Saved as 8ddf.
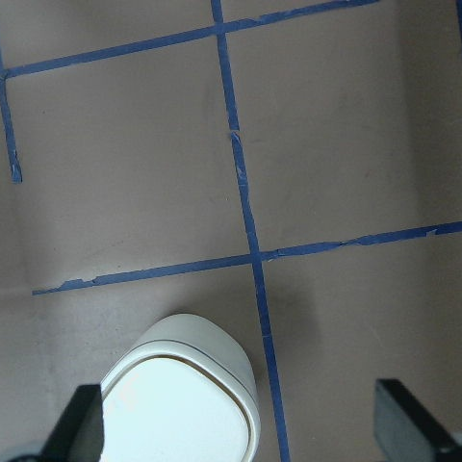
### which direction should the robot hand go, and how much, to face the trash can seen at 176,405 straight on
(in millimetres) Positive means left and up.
32, -95

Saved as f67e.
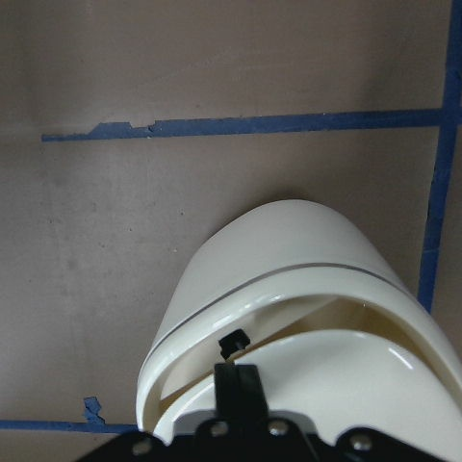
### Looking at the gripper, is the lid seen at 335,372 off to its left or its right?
right

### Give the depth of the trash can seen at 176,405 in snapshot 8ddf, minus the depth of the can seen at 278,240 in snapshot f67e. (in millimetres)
133

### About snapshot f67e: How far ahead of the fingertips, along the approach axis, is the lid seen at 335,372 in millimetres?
9

